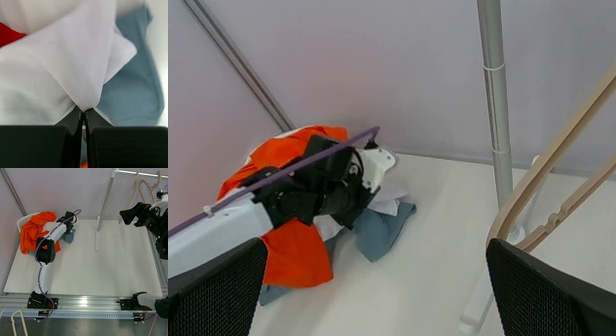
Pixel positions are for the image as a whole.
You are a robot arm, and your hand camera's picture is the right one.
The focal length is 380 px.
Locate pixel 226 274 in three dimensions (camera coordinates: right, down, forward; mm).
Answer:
(-49, 31, 109)

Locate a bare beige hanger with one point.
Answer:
(592, 116)

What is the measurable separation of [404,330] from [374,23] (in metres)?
0.533

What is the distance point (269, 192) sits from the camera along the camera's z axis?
50.4 centimetres

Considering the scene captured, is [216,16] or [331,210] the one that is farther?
[216,16]

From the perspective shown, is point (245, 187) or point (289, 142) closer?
point (245, 187)

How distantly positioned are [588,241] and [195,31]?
0.909 m

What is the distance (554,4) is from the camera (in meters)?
0.522

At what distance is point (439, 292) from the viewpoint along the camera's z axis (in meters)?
0.658

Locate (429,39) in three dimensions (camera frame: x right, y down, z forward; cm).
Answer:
(6.2, -21.3, 65.3)

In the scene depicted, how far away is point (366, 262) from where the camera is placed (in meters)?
0.757

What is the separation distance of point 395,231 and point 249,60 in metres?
0.550

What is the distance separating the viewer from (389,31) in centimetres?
67.8

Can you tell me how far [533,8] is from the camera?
53.8 cm

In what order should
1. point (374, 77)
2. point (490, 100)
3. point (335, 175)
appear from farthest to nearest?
point (374, 77) → point (335, 175) → point (490, 100)

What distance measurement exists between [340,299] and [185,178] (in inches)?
18.58

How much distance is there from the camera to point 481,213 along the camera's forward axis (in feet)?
2.421

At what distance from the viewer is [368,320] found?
26.33 inches
